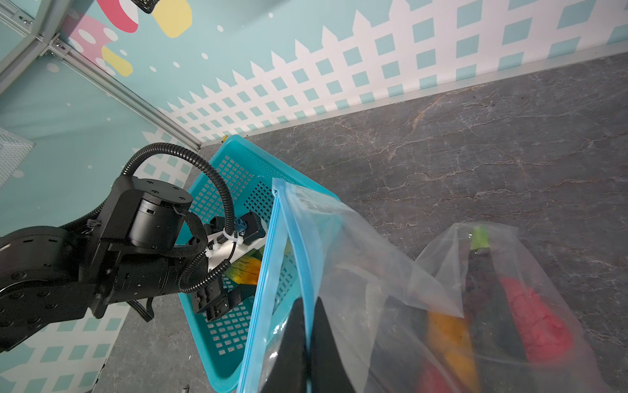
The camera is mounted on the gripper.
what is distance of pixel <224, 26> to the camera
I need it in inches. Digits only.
16.7

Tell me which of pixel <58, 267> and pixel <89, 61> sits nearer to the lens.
pixel <58, 267>

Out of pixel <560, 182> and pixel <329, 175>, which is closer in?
pixel <560, 182>

